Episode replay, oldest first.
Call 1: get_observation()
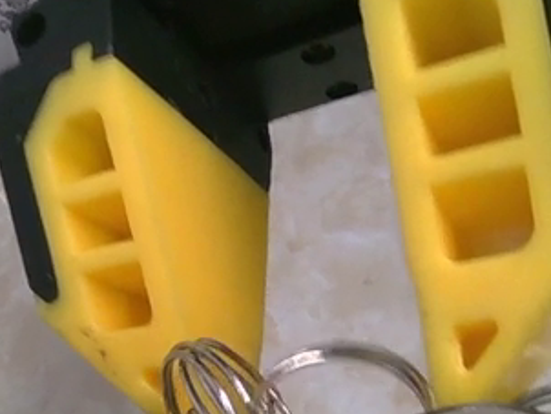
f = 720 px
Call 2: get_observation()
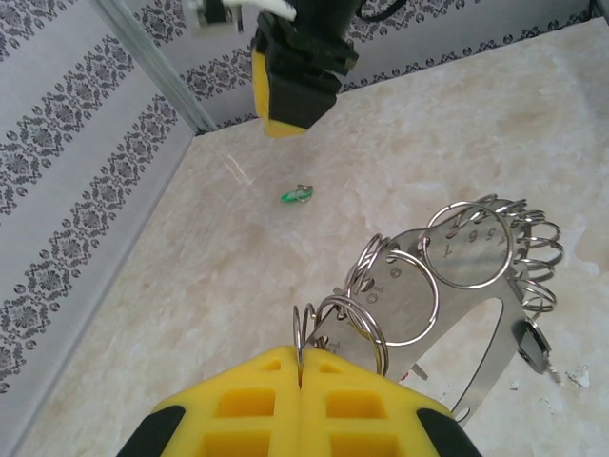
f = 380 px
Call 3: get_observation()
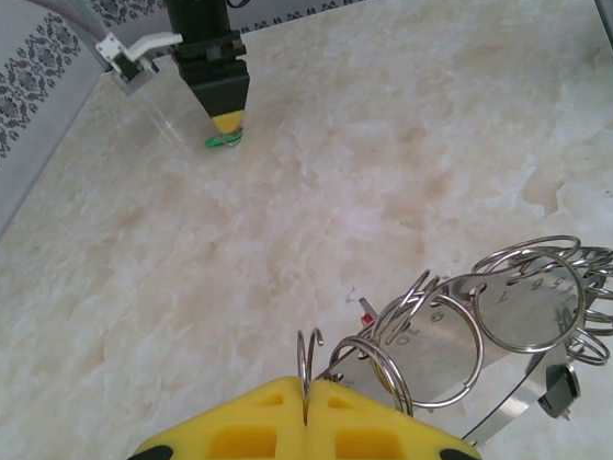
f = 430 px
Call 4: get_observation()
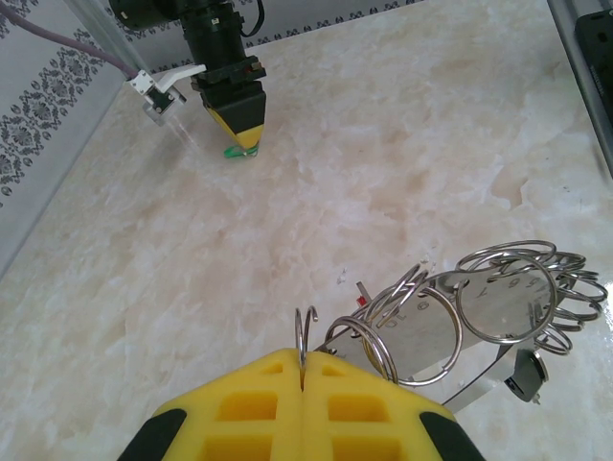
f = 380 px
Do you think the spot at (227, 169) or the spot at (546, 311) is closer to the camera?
The spot at (546, 311) is nearer the lens.
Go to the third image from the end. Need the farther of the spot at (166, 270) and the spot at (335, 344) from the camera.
The spot at (166, 270) is the more distant one.
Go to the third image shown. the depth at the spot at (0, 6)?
The camera is 637 mm from the spot at (0, 6).
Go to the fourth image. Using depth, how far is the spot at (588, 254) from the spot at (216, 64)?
Estimated: 370 mm.
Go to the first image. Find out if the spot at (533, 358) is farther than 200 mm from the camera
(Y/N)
N
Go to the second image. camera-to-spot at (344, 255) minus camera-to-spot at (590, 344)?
The spot at (344, 255) sits 155 mm further back.
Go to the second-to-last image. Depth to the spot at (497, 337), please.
Approximately 122 mm.
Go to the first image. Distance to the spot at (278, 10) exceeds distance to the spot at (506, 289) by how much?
That's about 48 mm.
